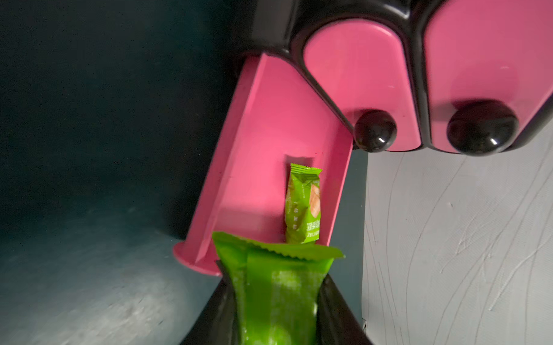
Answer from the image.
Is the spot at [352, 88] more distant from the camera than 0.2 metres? no
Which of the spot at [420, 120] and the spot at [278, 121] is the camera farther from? the spot at [278, 121]
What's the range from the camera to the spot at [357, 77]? approx. 0.120 metres
